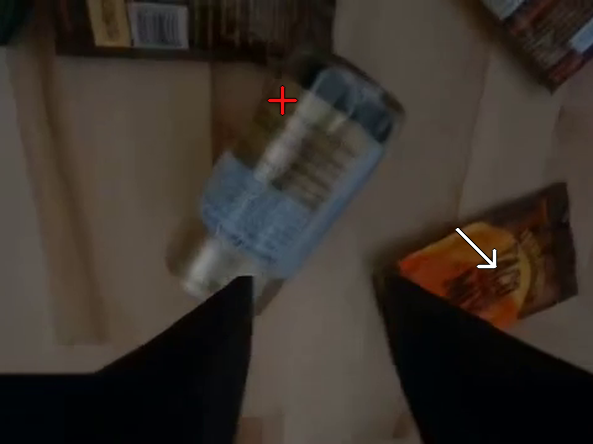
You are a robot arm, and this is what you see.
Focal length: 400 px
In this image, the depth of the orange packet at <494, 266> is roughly 235 millimeters.
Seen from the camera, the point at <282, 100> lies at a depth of 153 millimeters.
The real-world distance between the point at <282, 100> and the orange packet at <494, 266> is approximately 163 millimeters.
